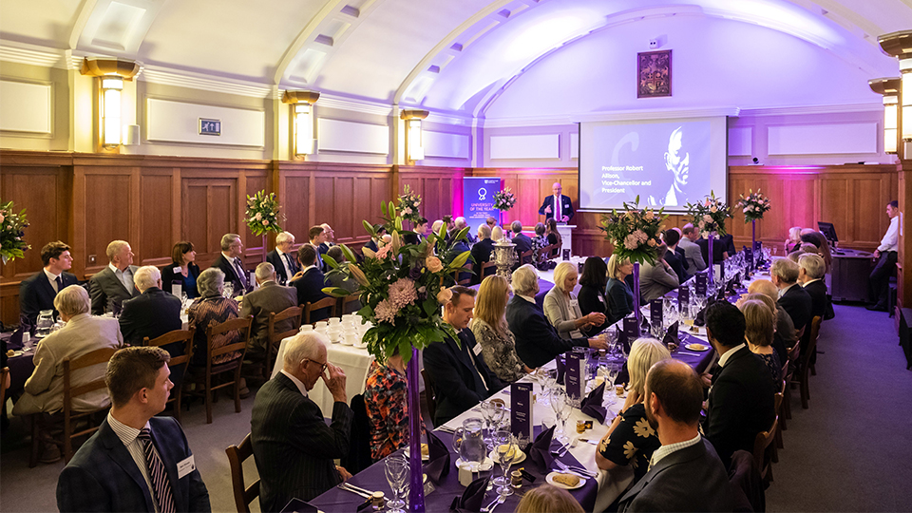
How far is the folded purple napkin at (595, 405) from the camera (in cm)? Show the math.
Edges: (598, 385), (601, 423)
Real size ≈ 21.9 cm
Apparent size = √((601 - 598)² + (423 - 385)²) = 38 px
Focal length ≈ 650 px
Distance = focal length · real size / apparent size = 650 · 21.9 / 38 = 374.6 cm
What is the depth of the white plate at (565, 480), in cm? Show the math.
Edges: (545, 479), (586, 482)
Real size ≈ 17.9 cm
Apparent size = √((586 - 545)² + (482 - 479)²) = 41 px
Distance = focal length · real size / apparent size = 650 · 17.9 / 41 = 283.8 cm
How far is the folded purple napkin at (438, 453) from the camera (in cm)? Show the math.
Edges: (438, 437), (435, 484)
Real size ≈ 21.2 cm
Apparent size = √((438 - 435)² + (484 - 437)²) = 47 px
Distance = focal length · real size / apparent size = 650 · 21.2 / 47 = 293.2 cm
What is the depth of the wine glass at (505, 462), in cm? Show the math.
Edges: (507, 431), (502, 501)
Real size ≈ 30.0 cm
Apparent size = √((507 - 502)² + (501 - 431)²) = 70 px
Distance = focal length · real size / apparent size = 650 · 30.0 / 70 = 278.6 cm
